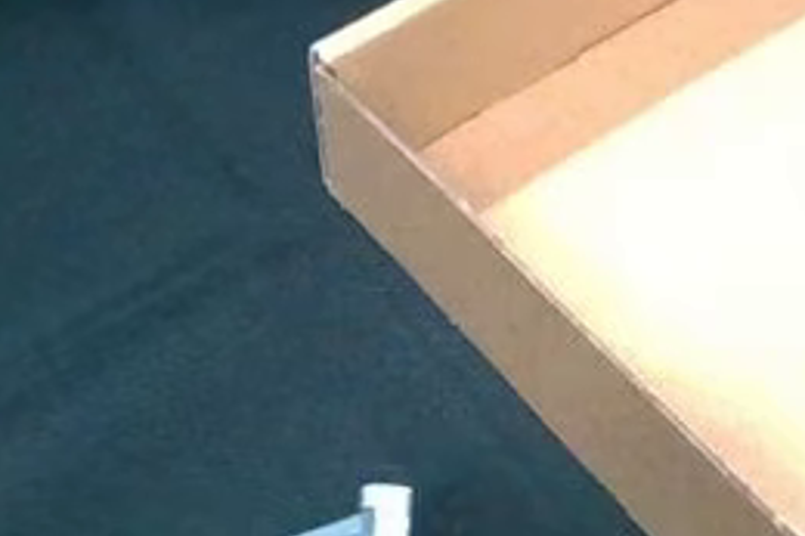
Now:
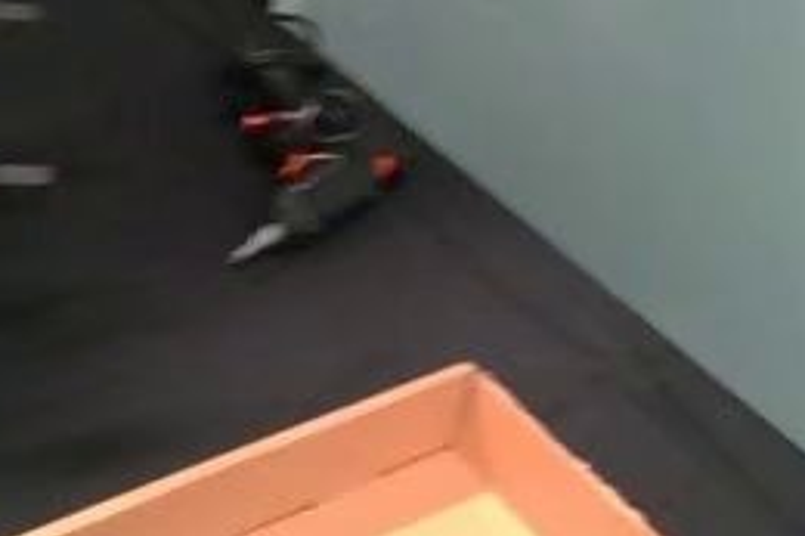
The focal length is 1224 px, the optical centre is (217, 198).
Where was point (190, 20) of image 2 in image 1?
out of view
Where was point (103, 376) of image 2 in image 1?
out of view
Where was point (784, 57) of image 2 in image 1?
out of view
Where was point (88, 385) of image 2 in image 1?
out of view
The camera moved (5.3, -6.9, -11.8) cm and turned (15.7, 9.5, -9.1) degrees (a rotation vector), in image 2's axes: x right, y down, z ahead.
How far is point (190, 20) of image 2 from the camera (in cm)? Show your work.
Same point in image 1: out of view, so can't triangulate
Depth by eye ≈ 73.6 cm
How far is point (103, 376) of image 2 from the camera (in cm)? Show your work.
Same point in image 1: out of view, so can't triangulate
Depth by eye ≈ 47.9 cm
